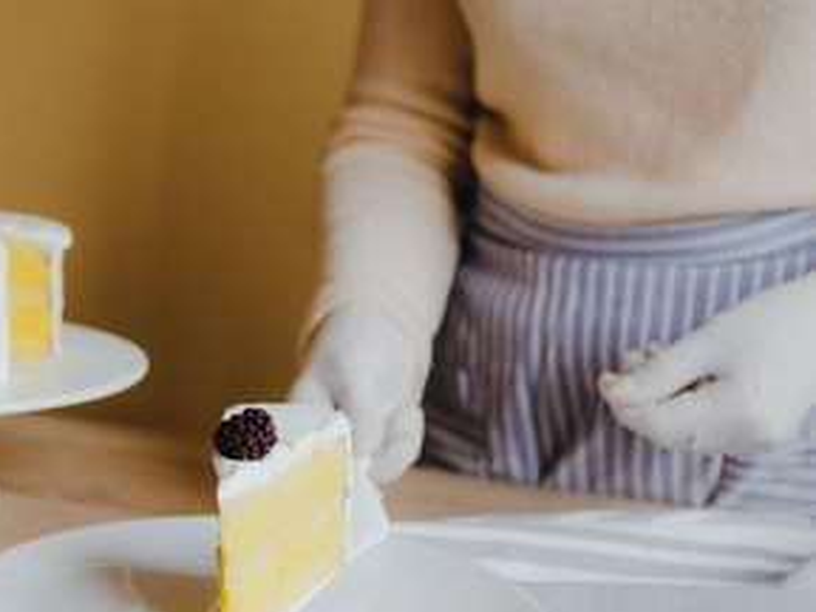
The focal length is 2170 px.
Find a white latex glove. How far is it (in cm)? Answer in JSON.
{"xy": [366, 386], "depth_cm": 113.7}
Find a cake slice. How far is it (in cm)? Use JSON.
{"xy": [279, 514], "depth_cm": 96.5}
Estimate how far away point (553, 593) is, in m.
1.018
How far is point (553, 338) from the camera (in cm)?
124.7
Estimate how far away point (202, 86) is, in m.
1.634
